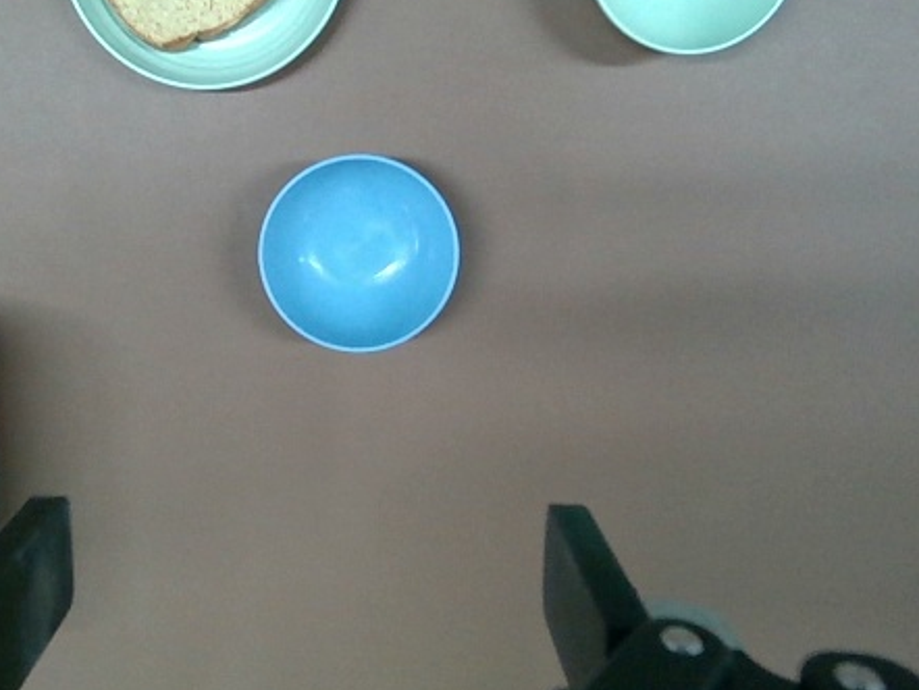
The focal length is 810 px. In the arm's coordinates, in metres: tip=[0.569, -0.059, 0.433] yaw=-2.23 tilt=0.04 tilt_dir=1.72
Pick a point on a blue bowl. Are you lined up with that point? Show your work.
Blue bowl: pixel (358, 254)
Where the gripper would land: (363, 260)
Error right in the picture ≈ -0.004 m
Error up in the picture ≈ 0.005 m
Picture right, in the arm's axes = (cos(yaw), sin(yaw)) = (cos(-2.23), sin(-2.23)) = (-0.612, -0.790)
Picture up, in the arm's axes = (-sin(yaw), cos(yaw)) = (0.790, -0.612)
Move = error right * picture right + error up * picture up = -0.004 * (-0.612, -0.790) + 0.005 * (0.790, -0.612) = (0.006, 0.000) m
Target = tip + move = (0.569, -0.059) + (0.006, 0.000) = (0.575, -0.059) m
Length of the move = sqrt(0.006^2 + 0.000^2) = 0.006 m
Lined up (within 0.02 m)? 0.006 < 0.02, so yes
